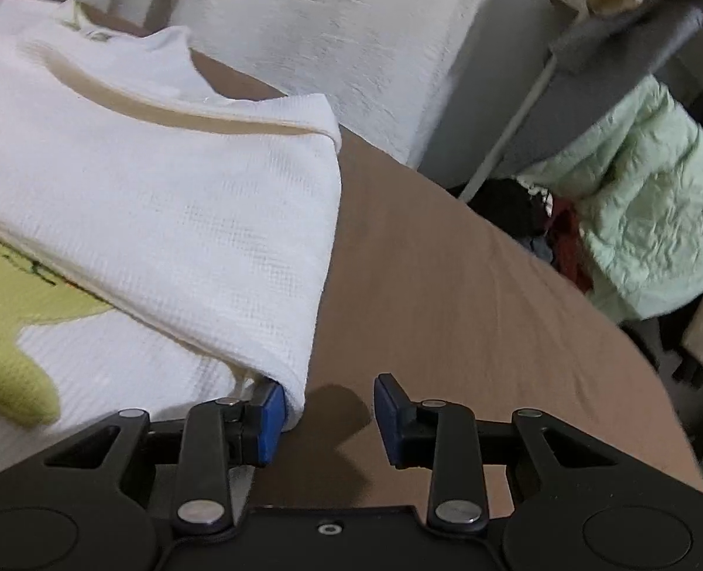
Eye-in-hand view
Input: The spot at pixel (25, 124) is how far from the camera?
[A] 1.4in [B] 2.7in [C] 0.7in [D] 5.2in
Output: [D] 5.2in
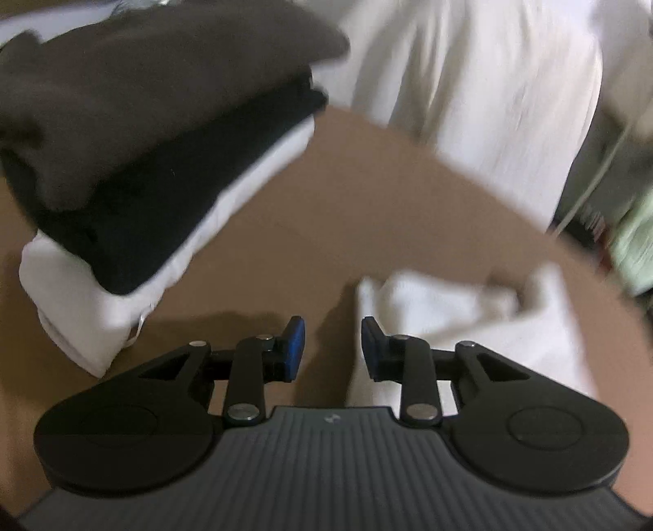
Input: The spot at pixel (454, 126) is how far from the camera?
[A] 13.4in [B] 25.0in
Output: [B] 25.0in
